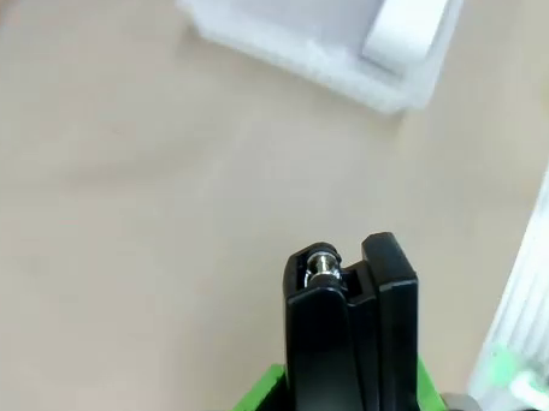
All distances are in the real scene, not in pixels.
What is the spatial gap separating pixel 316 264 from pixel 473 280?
1.097 feet

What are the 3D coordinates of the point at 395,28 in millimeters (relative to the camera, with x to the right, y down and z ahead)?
(94, -144, 323)

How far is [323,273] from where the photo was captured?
0.115 metres

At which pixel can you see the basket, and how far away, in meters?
(285, 39), 0.314 meters

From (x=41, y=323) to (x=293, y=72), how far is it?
13.11 inches

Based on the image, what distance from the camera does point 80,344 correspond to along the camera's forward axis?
0.370 meters

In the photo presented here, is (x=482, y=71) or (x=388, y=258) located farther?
(x=482, y=71)

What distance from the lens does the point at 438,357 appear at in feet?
1.274

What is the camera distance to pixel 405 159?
1.287 ft

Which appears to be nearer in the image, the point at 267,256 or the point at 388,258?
the point at 388,258

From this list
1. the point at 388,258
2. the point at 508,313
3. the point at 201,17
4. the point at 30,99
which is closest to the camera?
the point at 388,258

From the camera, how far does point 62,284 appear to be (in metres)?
0.371

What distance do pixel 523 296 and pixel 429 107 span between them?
1.083ft

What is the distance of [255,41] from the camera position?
34.1 cm

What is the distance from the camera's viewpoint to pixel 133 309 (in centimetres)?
37.4

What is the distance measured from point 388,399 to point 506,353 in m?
0.521

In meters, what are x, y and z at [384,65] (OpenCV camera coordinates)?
(0.101, -0.134, 0.391)

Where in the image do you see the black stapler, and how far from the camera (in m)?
[340, 309], 0.107 m

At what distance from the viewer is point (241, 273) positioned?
0.381m
